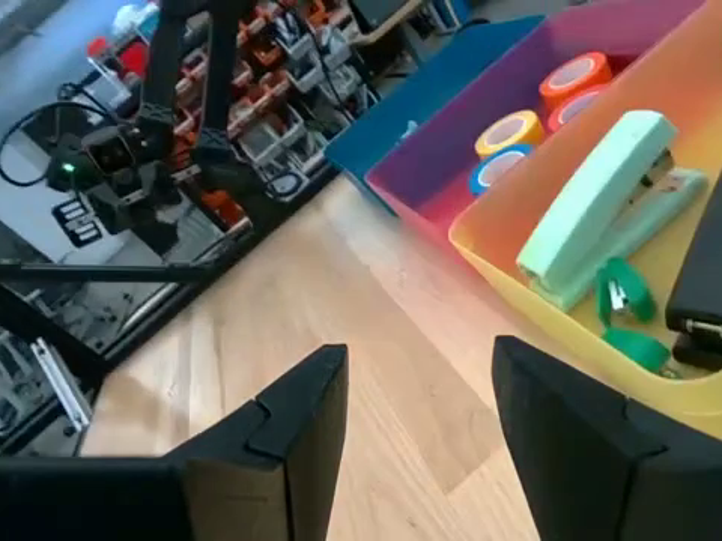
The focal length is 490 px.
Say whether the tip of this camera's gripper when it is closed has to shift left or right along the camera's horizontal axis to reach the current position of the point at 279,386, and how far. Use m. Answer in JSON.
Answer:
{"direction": "left", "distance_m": 0.026}

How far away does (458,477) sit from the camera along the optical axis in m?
0.224

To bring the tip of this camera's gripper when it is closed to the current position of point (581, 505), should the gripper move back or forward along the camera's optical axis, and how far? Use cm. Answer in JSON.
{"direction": "back", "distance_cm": 4.1}

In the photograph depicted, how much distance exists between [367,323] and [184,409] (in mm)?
198

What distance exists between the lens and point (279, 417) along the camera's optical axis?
0.067 m

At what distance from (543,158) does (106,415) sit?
507 millimetres

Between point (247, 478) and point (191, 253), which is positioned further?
point (191, 253)

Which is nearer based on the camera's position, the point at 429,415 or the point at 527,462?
the point at 527,462

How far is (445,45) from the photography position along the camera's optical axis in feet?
2.027

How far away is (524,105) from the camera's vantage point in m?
0.477

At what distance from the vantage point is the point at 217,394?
414 mm

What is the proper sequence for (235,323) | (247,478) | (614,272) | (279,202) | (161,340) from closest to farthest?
(247,478), (614,272), (235,323), (161,340), (279,202)

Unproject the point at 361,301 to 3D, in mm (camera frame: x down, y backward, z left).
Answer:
(24, -378, -1)

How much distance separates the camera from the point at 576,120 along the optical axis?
30.1 cm

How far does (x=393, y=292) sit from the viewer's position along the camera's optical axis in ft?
1.182

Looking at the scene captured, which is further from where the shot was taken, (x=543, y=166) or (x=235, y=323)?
(x=235, y=323)

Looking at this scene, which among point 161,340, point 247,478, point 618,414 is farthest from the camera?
point 161,340

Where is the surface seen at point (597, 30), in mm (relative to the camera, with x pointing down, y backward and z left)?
(-213, -422, -211)

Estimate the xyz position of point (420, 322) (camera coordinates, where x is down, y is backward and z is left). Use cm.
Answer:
(3.4, -31.8, -3.9)

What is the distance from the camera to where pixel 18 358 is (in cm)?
67.9

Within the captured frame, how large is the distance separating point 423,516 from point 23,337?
0.680 metres

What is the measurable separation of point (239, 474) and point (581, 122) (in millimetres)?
320

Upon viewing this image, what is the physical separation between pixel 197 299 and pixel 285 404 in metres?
0.564

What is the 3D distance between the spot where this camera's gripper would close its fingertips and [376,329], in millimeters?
235

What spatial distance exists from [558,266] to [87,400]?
0.596 meters

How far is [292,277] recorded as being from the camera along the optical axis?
484 mm

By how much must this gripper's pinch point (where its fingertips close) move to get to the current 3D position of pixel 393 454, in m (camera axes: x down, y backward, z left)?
(0.079, -0.148, -0.004)
